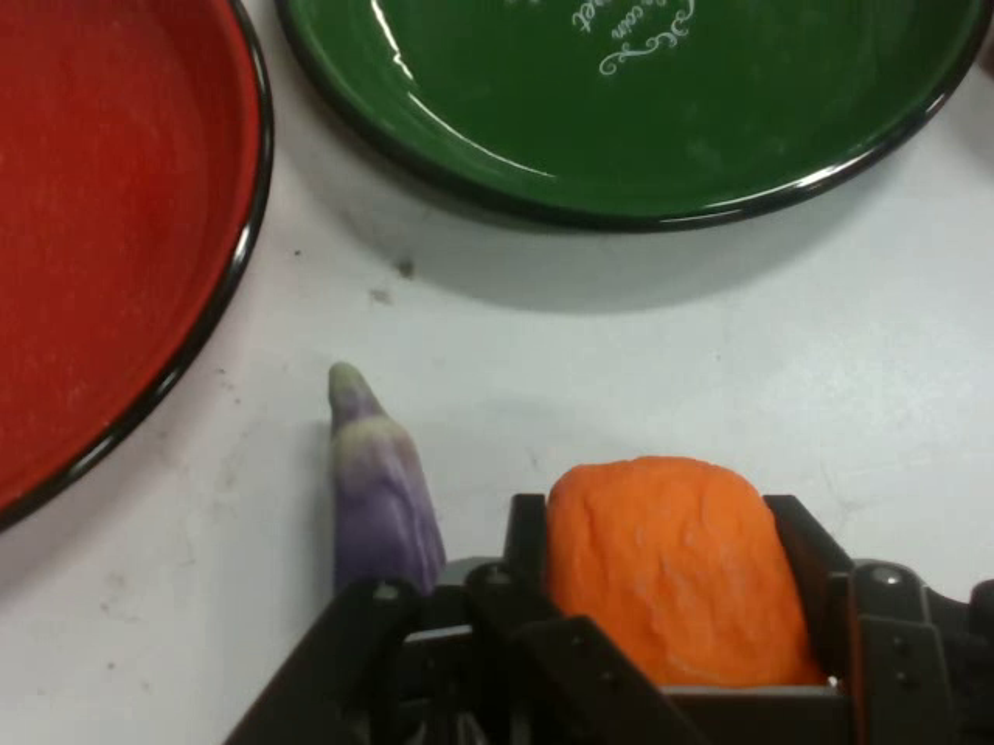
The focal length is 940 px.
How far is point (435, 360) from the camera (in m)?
0.266
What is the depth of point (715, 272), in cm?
27.4
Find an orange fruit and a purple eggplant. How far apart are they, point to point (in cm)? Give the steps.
Orange fruit: pixel (673, 567), depth ≈ 15.0 cm
Purple eggplant: pixel (378, 491), depth ≈ 21.5 cm
Offset in the image plane ≈ 5.5 cm
Depth offset = 21.5 − 15.0 = 6.5 cm
Distance = √(offset in the image plane² + depth offset²) = √(5.5² + 6.5²) = 8.5 cm
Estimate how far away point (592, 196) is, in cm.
25.8
